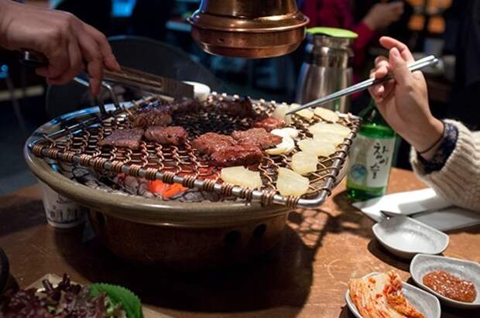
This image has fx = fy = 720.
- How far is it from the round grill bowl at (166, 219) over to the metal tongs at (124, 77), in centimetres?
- approx. 23.7 centimetres
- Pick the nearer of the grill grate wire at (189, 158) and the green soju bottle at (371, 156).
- the grill grate wire
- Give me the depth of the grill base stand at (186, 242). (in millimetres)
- approx. 755 millimetres
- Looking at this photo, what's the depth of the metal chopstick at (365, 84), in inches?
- approx. 35.9 inches
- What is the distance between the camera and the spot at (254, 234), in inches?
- approx. 31.2 inches
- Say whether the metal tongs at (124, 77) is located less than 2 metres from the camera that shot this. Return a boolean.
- true
